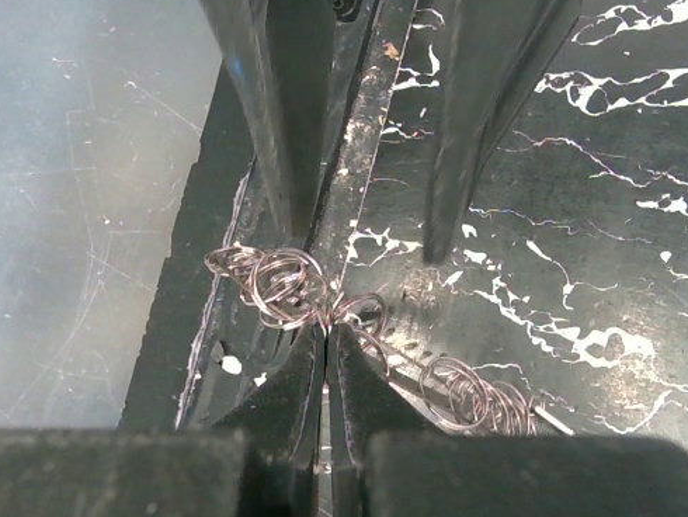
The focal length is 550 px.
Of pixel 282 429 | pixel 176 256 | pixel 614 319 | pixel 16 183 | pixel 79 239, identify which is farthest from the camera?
pixel 16 183

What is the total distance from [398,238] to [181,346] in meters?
0.193

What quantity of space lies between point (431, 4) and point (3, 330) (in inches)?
18.58

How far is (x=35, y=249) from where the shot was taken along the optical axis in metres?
0.507

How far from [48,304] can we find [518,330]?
405 millimetres

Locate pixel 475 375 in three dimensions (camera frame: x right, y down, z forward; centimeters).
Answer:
(8.4, 7.5, 35.4)

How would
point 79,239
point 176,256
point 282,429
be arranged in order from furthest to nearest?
point 79,239 → point 176,256 → point 282,429

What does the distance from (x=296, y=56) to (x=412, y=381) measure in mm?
280

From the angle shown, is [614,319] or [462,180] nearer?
[462,180]

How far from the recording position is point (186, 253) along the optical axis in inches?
17.58

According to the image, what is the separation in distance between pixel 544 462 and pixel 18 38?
2.208 feet

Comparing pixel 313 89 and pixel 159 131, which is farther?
pixel 159 131

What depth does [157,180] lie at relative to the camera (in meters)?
0.468

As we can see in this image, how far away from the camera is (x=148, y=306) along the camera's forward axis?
17.83 inches

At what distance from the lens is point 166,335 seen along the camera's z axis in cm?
44.2

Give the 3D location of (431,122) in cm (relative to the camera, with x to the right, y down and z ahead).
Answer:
(6.2, -9.6, 39.1)

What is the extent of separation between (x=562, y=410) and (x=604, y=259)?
0.317ft

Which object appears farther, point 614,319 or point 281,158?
point 614,319

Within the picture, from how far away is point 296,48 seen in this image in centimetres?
12.7

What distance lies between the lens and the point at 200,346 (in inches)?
16.97

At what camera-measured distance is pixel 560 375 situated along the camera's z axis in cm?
34.0

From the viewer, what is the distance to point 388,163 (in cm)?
39.8

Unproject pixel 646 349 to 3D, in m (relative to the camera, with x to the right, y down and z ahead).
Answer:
(0.179, 0.053, 0.326)
